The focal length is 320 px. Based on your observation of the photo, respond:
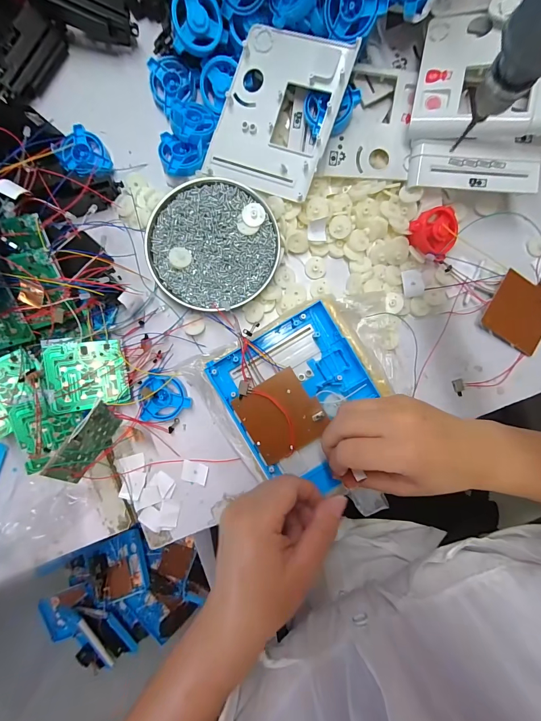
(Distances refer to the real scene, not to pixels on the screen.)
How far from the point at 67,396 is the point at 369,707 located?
1.107ft

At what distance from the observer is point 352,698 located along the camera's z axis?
201mm

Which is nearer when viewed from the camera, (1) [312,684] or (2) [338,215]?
(1) [312,684]

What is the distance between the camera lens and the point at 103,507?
0.337 m

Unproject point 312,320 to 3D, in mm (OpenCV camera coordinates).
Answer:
(41, -40, 318)

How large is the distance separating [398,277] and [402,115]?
0.543 feet

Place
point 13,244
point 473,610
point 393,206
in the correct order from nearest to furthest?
point 473,610 → point 13,244 → point 393,206

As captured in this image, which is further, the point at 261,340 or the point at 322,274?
the point at 322,274

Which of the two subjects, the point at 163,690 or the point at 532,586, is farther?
the point at 163,690

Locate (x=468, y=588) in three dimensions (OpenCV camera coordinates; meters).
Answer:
(0.145, 0.167, 0.235)

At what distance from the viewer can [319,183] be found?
13.61 inches

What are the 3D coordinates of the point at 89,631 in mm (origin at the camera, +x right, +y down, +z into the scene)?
(-422, 633, 748)

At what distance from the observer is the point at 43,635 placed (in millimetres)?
837

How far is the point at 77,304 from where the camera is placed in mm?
325

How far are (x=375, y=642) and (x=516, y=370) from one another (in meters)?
0.302

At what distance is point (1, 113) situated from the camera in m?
0.335

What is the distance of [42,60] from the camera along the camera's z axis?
34.5cm

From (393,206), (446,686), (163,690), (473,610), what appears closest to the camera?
(446,686)

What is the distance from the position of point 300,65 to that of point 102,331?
13.06 inches

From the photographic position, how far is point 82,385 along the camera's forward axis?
12.83 inches

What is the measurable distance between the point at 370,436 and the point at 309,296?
0.175 metres

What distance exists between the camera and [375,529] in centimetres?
35.8

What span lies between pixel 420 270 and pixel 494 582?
11.21 inches
